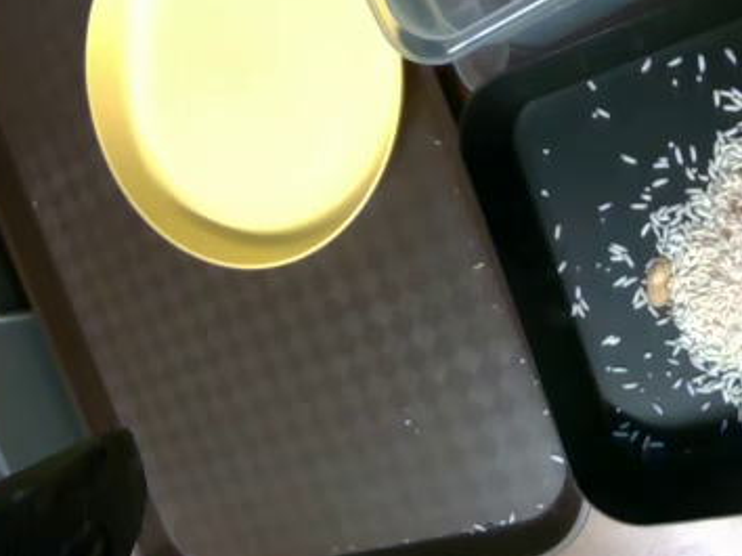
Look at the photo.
[request] How far does the TCP still need to travel forward to reach the level of the yellow plate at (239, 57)? [cm]
[reply] 27.5cm
[request] Looking at this wrist-camera photo, should the end effector go up or down to be pointed right at the yellow plate?
[reply] up
[request] Estimate the left/right move needed to align the gripper with the yellow plate. [cm]
[reply] 11.7cm left
